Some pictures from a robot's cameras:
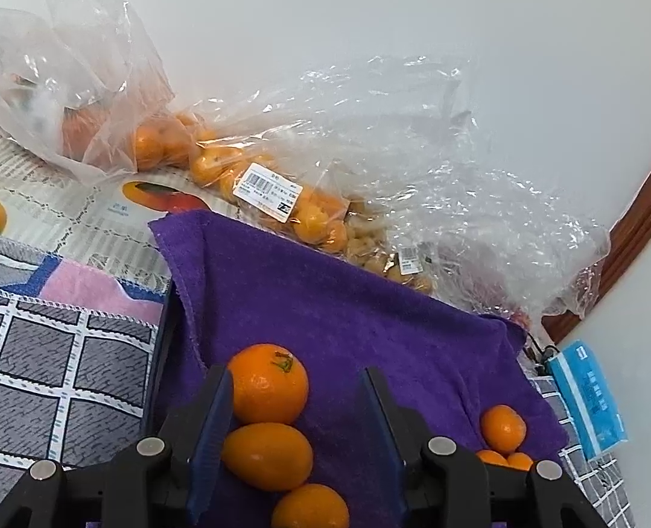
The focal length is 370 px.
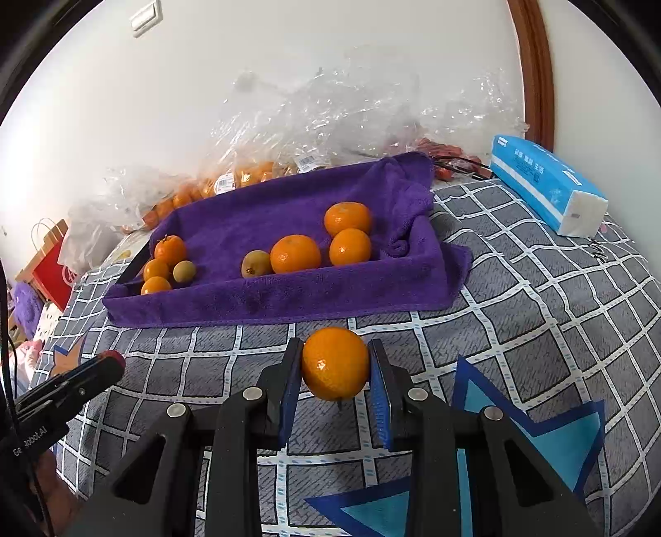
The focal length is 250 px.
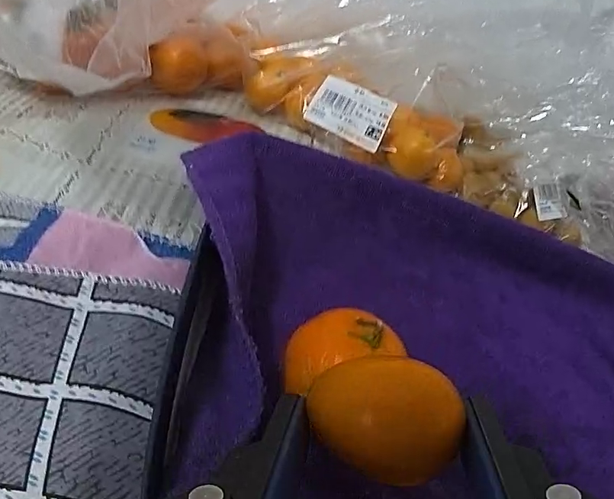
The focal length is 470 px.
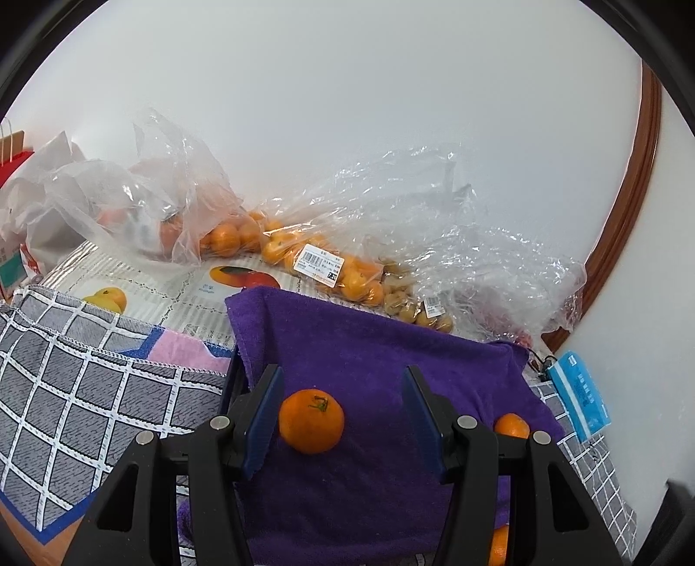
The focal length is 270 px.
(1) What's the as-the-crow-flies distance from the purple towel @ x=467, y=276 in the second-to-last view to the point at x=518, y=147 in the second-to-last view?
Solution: 5.0 in.
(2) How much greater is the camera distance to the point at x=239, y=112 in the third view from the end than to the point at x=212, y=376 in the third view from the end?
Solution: 7.7 in.
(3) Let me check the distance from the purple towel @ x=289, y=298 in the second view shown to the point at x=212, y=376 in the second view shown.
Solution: 3.1 in.
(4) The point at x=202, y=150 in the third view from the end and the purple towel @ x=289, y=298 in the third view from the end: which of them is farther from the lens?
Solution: The point at x=202, y=150 in the third view from the end.
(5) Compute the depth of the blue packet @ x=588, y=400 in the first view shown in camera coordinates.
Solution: 14.2 in.
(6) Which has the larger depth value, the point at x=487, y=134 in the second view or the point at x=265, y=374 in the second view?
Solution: The point at x=487, y=134 in the second view.
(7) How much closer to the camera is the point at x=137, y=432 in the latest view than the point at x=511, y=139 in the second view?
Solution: 4.3 in.
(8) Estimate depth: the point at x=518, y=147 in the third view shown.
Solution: 12.3 in.
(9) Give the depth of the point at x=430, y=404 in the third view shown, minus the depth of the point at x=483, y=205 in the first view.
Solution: -10.3 in.
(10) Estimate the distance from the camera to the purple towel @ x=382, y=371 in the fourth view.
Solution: 9.9 in.
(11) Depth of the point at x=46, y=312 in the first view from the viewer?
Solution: 6.0 in.
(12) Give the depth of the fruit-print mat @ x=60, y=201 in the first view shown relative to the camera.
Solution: 8.4 in.
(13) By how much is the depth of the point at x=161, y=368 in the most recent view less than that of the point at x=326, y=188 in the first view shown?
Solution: 7.7 in.
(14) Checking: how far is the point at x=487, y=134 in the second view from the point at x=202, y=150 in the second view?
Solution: 22.0 in.
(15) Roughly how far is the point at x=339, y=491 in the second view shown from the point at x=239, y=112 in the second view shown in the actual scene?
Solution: 19.6 in.
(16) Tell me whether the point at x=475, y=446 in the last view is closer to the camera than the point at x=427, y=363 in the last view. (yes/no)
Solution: Yes.
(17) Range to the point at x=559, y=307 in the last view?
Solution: 16.0 in.
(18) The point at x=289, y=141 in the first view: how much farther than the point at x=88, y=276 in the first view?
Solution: 5.9 in.
